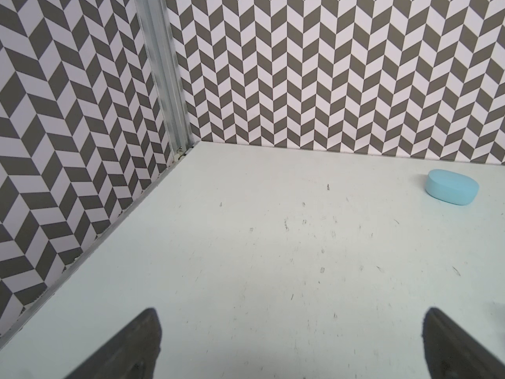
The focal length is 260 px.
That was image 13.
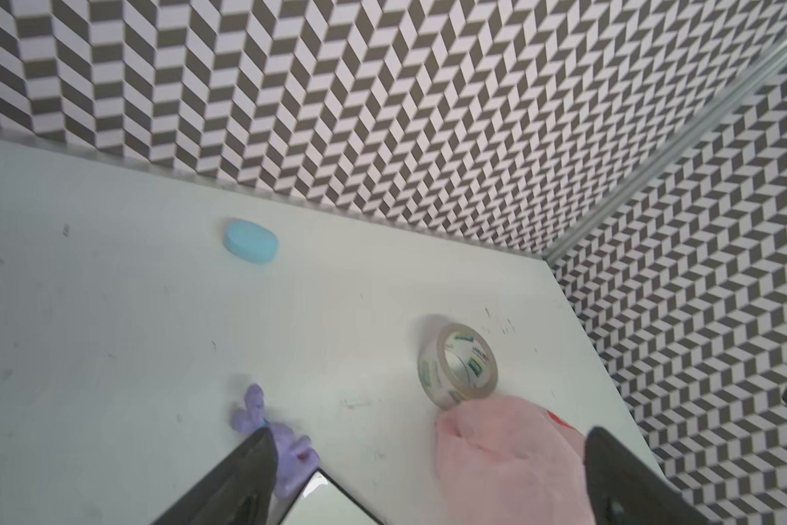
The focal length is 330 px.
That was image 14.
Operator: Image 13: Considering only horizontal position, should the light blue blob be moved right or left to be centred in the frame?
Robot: left
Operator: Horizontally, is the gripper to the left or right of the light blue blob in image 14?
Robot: right
